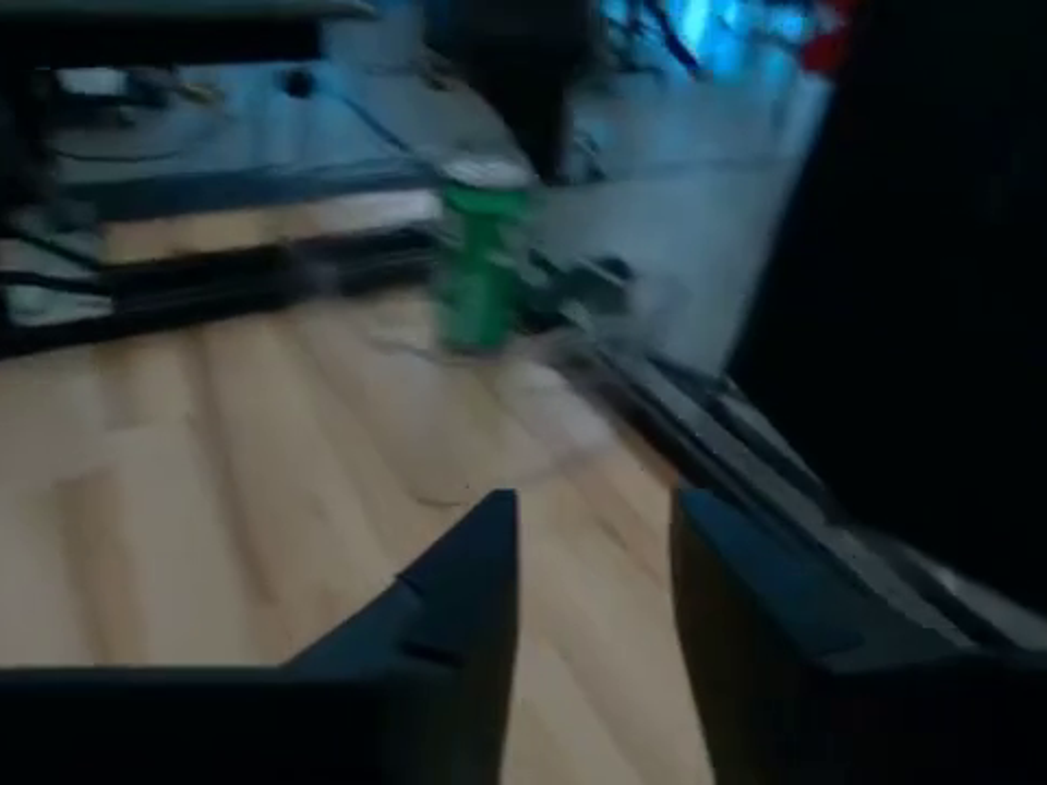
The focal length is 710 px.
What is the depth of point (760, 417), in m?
1.78
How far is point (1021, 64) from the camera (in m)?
1.17
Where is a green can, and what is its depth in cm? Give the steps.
Position in the image: (487, 188)
Edge pixels: (471, 353), (490, 157)
Apparent span = √((490 − 471)² + (353 − 157)²) = 197 px
Physical span ≈ 13.2 cm
Depth = focal length × physical span ÷ apparent span = 710 × 13.2 ÷ 197 = 47.6 cm
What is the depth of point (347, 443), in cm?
42.2
